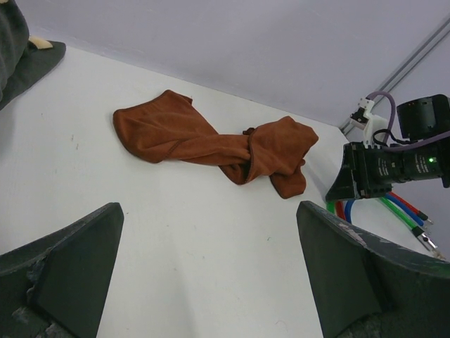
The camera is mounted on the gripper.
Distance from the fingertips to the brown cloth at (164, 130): 34.1 cm.
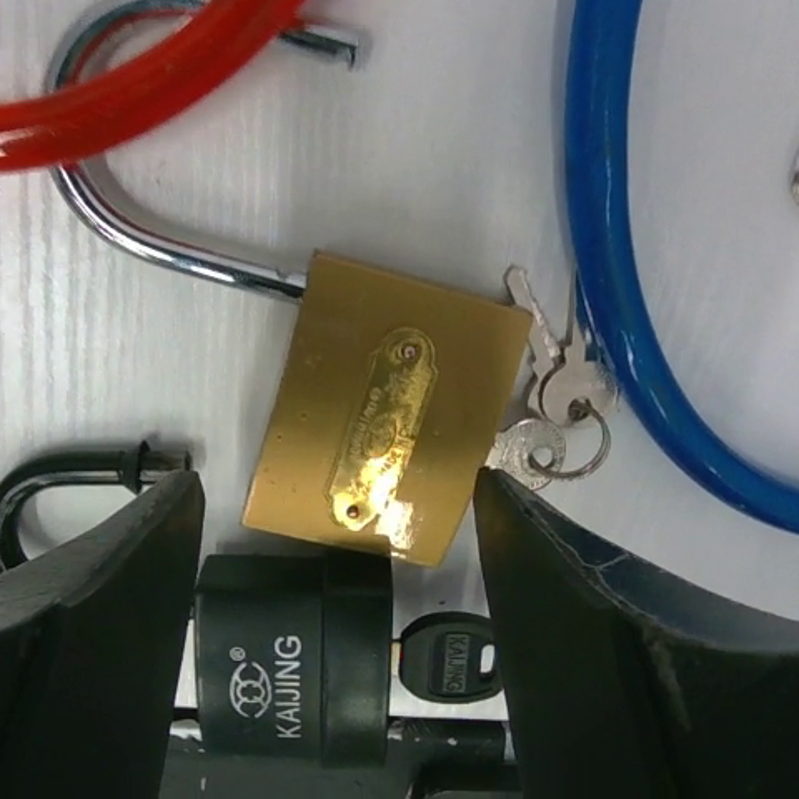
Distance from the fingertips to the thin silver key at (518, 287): 6.2 cm.
